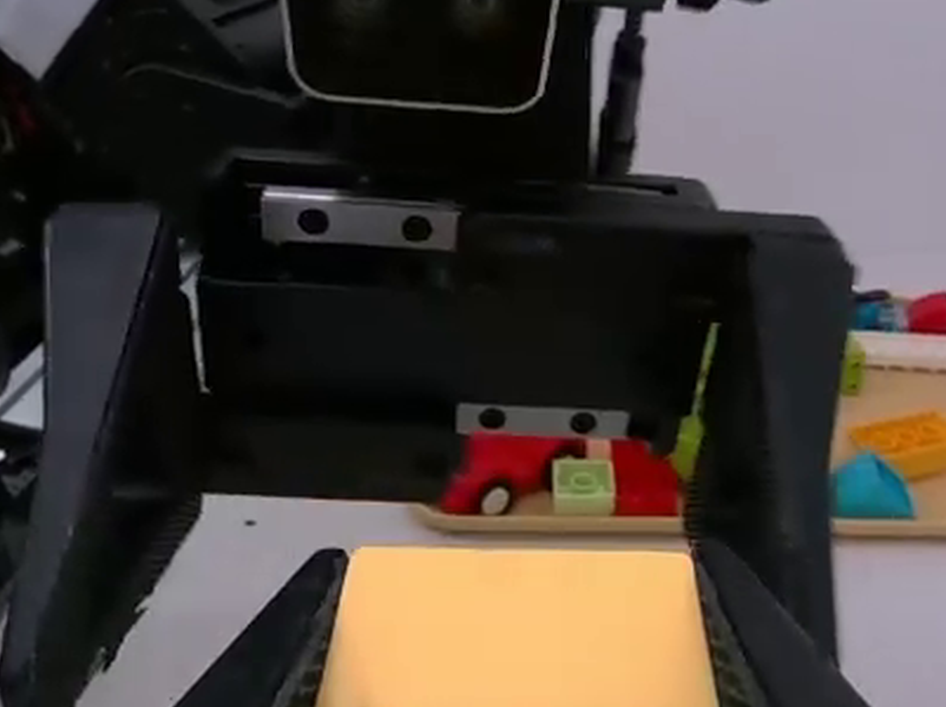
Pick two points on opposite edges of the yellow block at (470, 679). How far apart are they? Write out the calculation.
Actual span ≈ 3.0 cm
Edges: (324, 679), (711, 679)
Span in the image = 711 - 324 = 387 px
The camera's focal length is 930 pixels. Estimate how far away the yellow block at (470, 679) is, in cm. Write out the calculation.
Depth = focal length × actual span / span in the image = 930 × 3.0 / 387 = 7.2 cm
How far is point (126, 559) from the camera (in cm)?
13.5
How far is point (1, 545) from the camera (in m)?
0.43
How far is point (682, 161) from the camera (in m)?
0.80
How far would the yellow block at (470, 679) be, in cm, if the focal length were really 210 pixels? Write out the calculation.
Depth = focal length × actual span / span in the image = 210 × 3.0 / 387 = 1.6 cm
